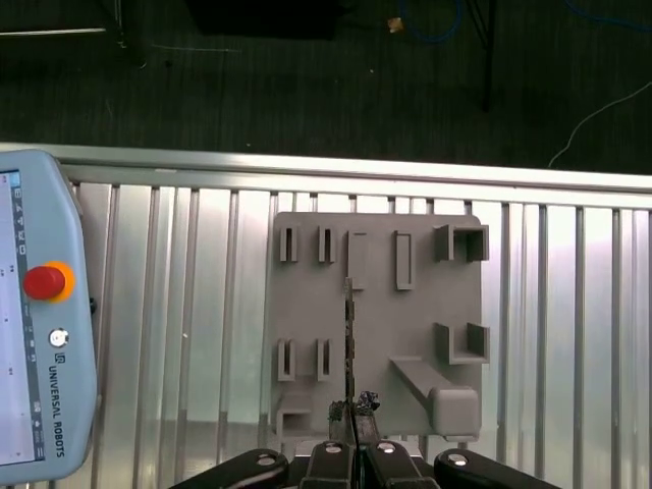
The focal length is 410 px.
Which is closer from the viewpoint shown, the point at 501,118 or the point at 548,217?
the point at 548,217

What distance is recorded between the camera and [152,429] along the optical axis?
0.391 metres

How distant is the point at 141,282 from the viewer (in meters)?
0.396

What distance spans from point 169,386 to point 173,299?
0.086 metres

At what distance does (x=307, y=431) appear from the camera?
1.184 ft

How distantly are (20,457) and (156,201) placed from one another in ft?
0.850

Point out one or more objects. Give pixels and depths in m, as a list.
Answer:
- grey block (408, 326): 0.397 m
- slatted metal desk (571, 305): 0.412 m
- teach pendant (36, 326): 0.355 m

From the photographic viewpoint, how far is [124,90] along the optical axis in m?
1.217

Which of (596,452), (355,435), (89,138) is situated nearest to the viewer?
(355,435)

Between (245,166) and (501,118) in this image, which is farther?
(501,118)

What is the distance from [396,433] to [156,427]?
23.5 centimetres

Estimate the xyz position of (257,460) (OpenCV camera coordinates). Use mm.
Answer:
(-17, 54, 103)

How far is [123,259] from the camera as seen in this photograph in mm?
396

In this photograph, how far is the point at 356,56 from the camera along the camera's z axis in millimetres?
1252

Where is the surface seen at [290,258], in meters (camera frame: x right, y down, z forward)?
(-0.032, 0.008, 0.380)

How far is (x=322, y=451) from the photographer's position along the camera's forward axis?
0.360 feet

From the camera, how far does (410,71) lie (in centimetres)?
125.6

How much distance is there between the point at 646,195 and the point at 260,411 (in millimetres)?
462
